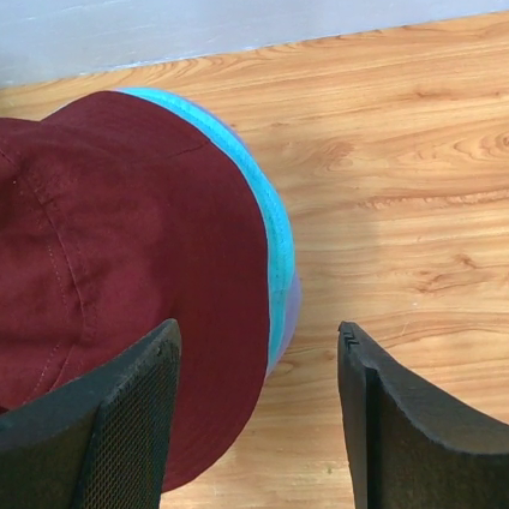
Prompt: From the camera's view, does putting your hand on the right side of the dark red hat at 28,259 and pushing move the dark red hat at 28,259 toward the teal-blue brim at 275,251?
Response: no

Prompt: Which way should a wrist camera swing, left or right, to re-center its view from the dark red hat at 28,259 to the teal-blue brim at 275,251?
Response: right

